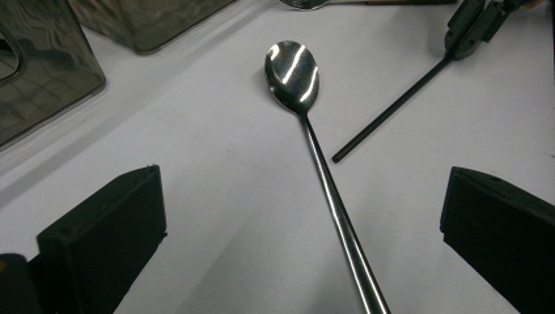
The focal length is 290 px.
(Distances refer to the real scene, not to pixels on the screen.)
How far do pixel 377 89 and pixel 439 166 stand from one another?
6.8 centimetres

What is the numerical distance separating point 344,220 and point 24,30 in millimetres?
175

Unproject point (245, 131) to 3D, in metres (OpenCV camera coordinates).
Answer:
(-0.019, -0.015, 0.167)

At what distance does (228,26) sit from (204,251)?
183 millimetres

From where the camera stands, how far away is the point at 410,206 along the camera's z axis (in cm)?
14.5

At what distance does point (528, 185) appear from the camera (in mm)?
159

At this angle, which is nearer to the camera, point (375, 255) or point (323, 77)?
point (375, 255)

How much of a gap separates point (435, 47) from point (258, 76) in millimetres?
154

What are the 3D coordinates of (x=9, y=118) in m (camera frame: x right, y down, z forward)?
(-0.136, -0.020, 0.143)

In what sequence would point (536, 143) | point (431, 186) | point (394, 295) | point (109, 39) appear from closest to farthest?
1. point (394, 295)
2. point (431, 186)
3. point (536, 143)
4. point (109, 39)

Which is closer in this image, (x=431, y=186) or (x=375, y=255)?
(x=375, y=255)

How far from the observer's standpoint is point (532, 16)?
11.09 inches

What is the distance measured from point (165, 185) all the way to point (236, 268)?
2.18 inches

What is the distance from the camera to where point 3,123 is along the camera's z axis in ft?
0.465

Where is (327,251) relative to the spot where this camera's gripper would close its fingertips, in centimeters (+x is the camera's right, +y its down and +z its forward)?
(1.3, 3.5, 1.5)

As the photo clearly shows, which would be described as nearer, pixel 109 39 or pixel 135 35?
pixel 135 35

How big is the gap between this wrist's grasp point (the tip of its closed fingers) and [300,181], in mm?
36

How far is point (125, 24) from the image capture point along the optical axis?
18.5 cm

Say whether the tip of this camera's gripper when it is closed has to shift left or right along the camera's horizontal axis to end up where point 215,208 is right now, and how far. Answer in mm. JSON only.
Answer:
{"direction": "left", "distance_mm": 40}

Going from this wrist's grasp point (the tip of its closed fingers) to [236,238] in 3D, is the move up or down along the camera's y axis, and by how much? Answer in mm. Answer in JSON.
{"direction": "down", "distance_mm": 30}

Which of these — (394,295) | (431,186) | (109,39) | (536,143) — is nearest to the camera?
(394,295)

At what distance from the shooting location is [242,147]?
0.160 m

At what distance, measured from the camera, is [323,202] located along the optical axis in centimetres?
14.3

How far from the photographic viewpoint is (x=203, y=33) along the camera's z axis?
0.223 metres

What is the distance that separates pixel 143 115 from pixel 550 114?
271 millimetres

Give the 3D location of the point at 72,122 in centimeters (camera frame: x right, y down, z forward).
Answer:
(-11.8, -2.0, 16.2)

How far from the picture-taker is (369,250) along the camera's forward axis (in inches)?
5.12
